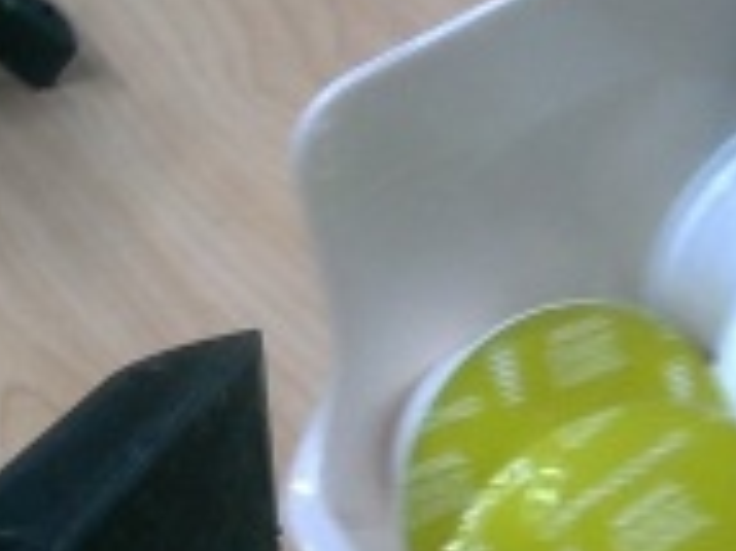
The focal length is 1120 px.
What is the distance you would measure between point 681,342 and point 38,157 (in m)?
0.21

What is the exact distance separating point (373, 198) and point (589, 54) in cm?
3.7

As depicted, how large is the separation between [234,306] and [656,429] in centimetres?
15.1

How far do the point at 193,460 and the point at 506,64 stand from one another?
3.34 inches

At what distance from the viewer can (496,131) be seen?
0.15 meters

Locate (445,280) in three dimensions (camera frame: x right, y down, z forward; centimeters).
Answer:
(1.2, 0.1, 16.5)

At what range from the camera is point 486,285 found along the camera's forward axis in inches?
6.73

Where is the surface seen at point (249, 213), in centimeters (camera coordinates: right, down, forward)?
(-2.8, -1.5, 29.1)

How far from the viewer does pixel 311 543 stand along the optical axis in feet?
0.54

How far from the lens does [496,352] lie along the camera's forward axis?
0.493ft

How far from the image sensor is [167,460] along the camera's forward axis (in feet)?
0.26

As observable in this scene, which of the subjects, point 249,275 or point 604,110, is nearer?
point 604,110

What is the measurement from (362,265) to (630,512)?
50mm

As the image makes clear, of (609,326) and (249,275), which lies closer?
(609,326)

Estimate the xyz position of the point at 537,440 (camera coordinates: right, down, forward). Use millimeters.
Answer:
(23, 22, 149)

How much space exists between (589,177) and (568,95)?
17 millimetres

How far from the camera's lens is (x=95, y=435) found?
0.08 meters

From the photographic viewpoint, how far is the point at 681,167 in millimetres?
180

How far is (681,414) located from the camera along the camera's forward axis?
0.446ft

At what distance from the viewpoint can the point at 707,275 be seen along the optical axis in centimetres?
18.0
